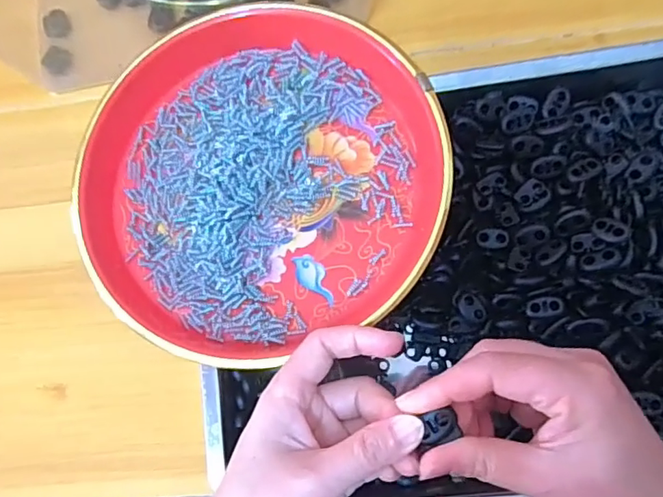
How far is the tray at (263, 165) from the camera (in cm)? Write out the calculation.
Edge pixels: (73, 182), (454, 180)
True span ~ 23.7 cm
Span in the image = sqrt((454 - 73)**2 + (182 - 180)**2) = 381 px
Focal length ~ 530 px
Depth = focal length * true span / span in the image = 530 * 23.7 / 381 = 33.0 cm
